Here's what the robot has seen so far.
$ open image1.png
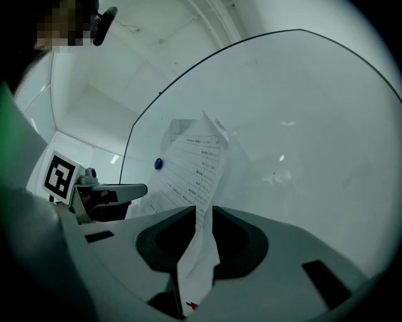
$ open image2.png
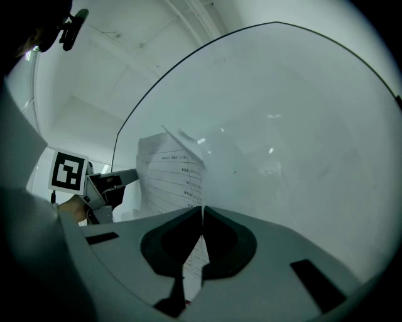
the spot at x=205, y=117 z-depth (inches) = 6.0
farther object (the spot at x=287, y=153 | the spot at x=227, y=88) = spot at x=227, y=88
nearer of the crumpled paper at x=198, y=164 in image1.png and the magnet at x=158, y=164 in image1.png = crumpled paper
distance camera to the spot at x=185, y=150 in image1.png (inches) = 7.2
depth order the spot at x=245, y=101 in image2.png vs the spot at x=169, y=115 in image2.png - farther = spot at x=169, y=115 in image2.png
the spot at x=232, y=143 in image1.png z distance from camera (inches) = 5.3
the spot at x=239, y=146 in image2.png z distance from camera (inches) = 4.5
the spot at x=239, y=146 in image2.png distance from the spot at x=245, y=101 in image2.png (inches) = 2.9
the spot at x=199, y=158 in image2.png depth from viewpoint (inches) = 5.6
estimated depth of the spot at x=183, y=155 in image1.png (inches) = 7.2
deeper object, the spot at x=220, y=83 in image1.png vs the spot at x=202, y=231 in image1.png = spot at x=220, y=83 in image1.png
